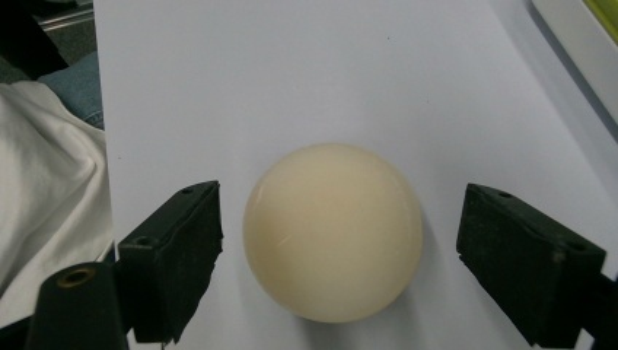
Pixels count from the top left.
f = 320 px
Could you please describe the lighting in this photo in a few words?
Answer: Soft and slightly dim, with faint shadows.
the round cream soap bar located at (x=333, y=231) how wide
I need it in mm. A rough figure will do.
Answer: 64
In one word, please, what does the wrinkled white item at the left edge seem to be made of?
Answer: Fabric
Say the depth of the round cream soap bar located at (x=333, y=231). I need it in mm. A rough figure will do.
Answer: 108
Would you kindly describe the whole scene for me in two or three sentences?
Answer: A smooth, round, cream-colored object rests on a plain white surface between two black gripper fingers. Crumpled white cloth and a bit of blue denim are visible at the left edge. Part of a white item with a yellow-green area shows in the upper right corner.
